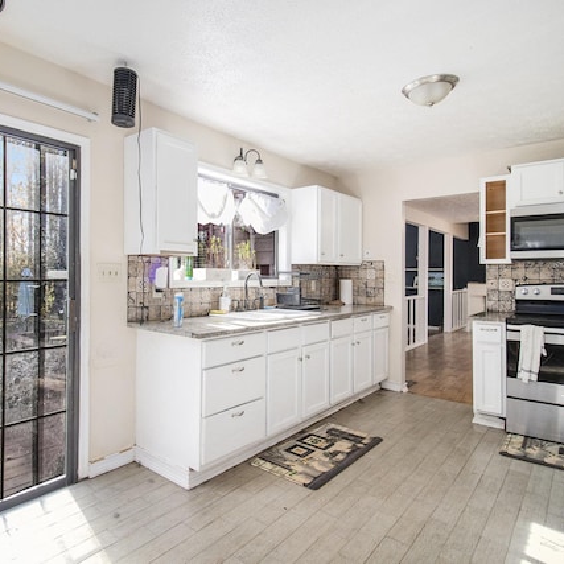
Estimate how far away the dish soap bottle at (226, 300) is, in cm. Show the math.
Edges: (225, 286), (225, 313)
Actual span ~ 22.7 cm
Apparent span = 313 - 286 = 27 px
Focal length ~ 400 px
Distance = focal length * actual span / apparent span = 400 * 22.7 / 27 = 336.3 cm
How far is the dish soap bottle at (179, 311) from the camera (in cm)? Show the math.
Edges: (178, 292), (178, 327)
Actual span ~ 23.7 cm
Apparent span = 327 - 292 = 35 px
Distance = focal length * actual span / apparent span = 400 * 23.7 / 35 = 270.9 cm
